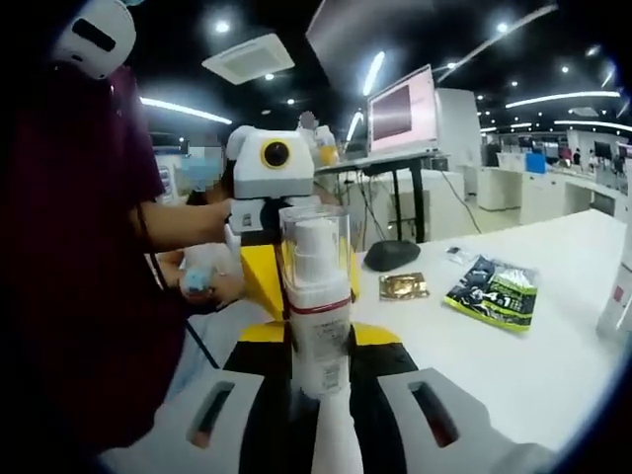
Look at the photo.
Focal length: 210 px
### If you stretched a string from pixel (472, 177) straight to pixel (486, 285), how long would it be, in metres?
Just about 4.188 metres.

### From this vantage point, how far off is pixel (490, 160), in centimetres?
Around 242.3 centimetres.

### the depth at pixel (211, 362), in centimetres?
The depth is 17.7 centimetres.

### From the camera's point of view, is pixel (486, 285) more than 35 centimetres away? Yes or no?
no

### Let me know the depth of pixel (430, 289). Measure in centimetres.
Maybe 23.8 centimetres.

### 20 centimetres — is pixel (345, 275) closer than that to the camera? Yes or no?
yes

